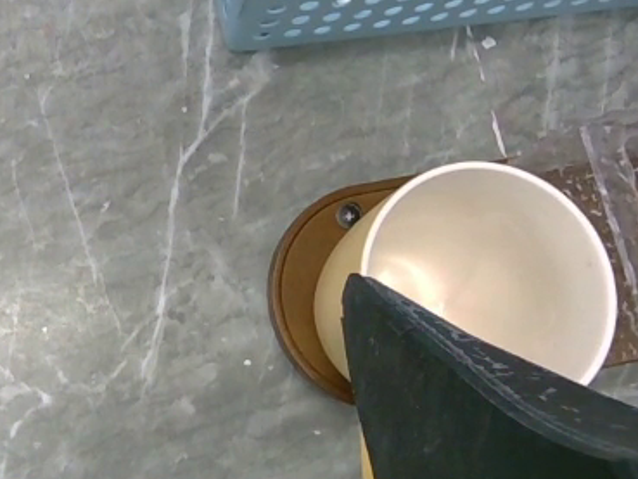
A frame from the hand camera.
<question>Which has the larger depth value, the spot at <424, 450> or the spot at <312, 140>?</question>
<answer>the spot at <312, 140></answer>
<question>I'm trying to figure out if the spot at <526, 30> or the spot at <298, 471> is closer to the camera. Which?</question>
<answer>the spot at <298, 471></answer>
<question>Distance of the spot at <158, 289> relative to the spot at <312, 140>? A rough figure will do. Write numbers in words.</question>
<answer>eleven centimetres</answer>
<question>How much distance separates the camera from the spot at <158, 289>? A rough figure will do. Write numbers in words.</question>
<answer>thirty-five centimetres</answer>
<question>Give me the depth of the spot at <71, 94>. A rough figure will do. Write numbers in words.</question>
<answer>thirty-five centimetres</answer>
<question>Distance of the spot at <526, 30> relative to the spot at <429, 355>? A rough figure will do. Write numbers in words.</question>
<answer>thirty-five centimetres</answer>
